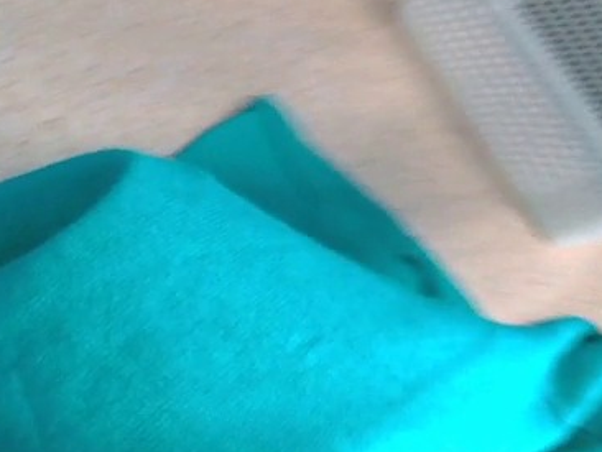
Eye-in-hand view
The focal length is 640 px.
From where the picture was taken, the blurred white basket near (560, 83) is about 50.7 centimeters away.
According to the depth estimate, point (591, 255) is 61.0 centimeters from the camera.
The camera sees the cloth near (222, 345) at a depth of 8.0 centimeters.
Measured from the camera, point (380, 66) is 58.5 centimeters away.
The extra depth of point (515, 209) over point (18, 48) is 20.3 centimeters.
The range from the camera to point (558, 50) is 73.1 centimeters.
